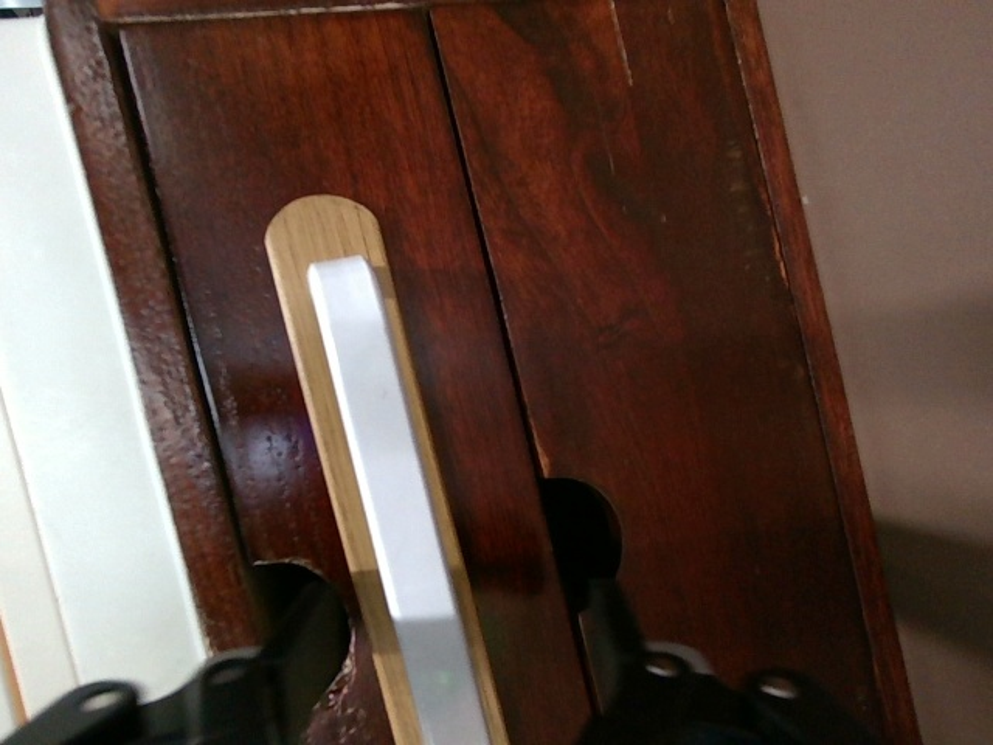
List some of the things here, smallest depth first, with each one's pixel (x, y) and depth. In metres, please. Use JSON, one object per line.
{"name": "white panel", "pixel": [356, 334], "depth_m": 0.129}
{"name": "white panel", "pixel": [30, 613], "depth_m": 0.143}
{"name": "white panel", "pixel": [69, 387], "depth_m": 0.143}
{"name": "white and wood handle", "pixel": [328, 258], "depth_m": 0.153}
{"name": "dark brown wooden cabinet", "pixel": [590, 216], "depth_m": 0.172}

